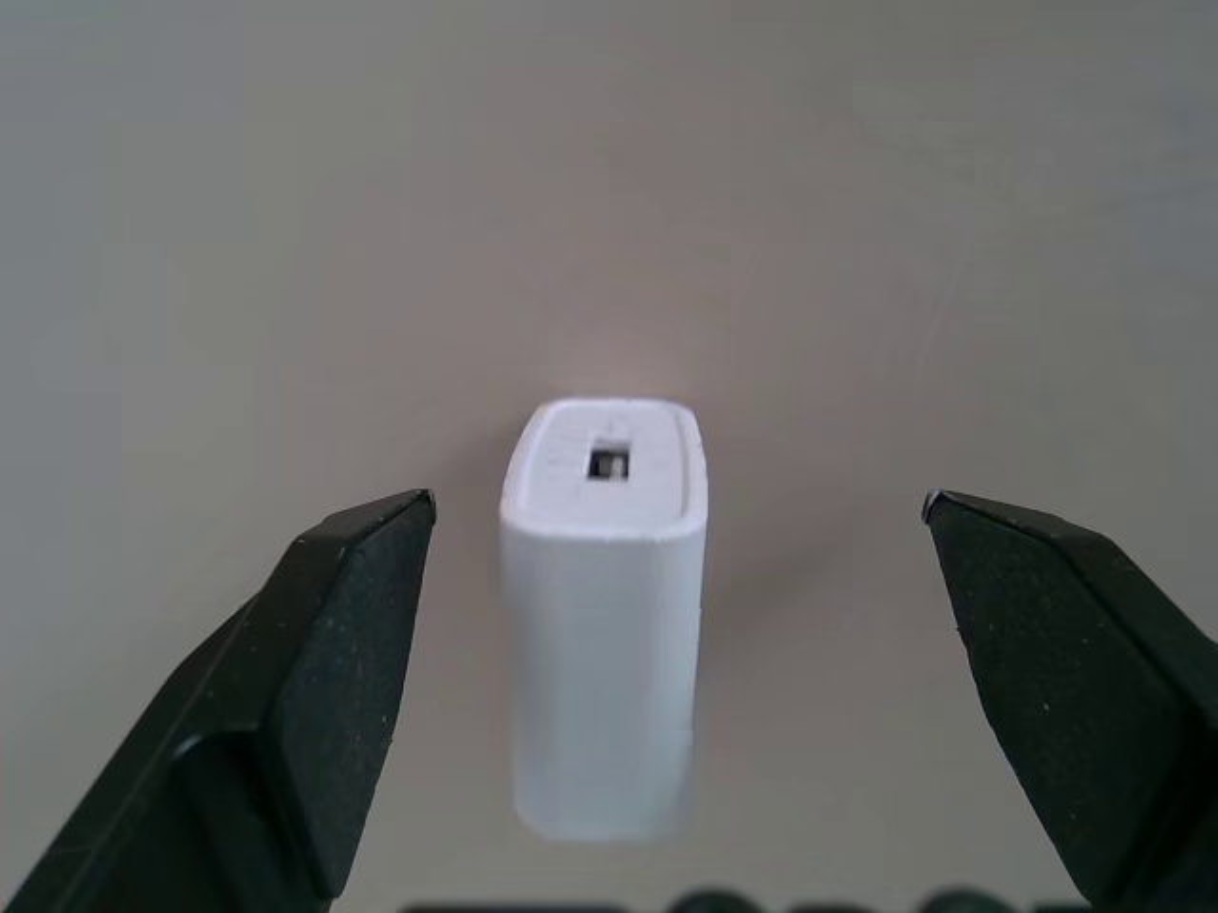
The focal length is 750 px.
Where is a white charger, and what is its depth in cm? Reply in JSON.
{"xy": [604, 630], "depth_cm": 8.9}
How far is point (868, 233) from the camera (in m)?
0.110
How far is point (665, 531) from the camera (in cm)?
8.6
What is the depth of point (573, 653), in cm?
9.1
